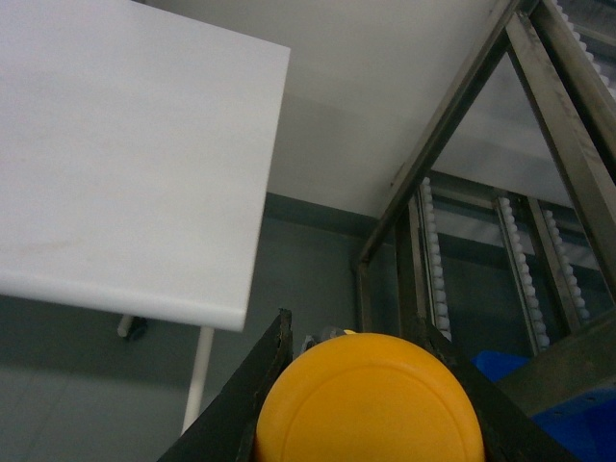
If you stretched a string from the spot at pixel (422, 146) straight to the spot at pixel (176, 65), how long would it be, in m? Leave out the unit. 0.635
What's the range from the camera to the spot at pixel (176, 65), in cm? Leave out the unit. 48.5
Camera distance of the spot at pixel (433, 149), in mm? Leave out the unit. 931
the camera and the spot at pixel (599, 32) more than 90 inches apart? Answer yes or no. no
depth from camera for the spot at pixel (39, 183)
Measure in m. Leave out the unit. 0.316
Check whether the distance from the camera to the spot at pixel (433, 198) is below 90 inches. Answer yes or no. yes
